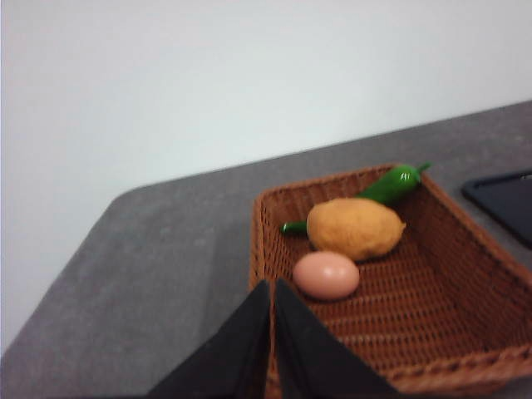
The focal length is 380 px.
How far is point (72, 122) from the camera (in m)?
0.69
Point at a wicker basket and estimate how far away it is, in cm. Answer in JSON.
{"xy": [436, 316], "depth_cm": 30.8}
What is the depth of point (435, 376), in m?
0.21
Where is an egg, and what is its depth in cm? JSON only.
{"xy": [327, 276], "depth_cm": 32.7}
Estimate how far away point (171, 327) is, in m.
0.38
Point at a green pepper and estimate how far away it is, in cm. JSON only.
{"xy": [401, 179], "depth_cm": 40.1}
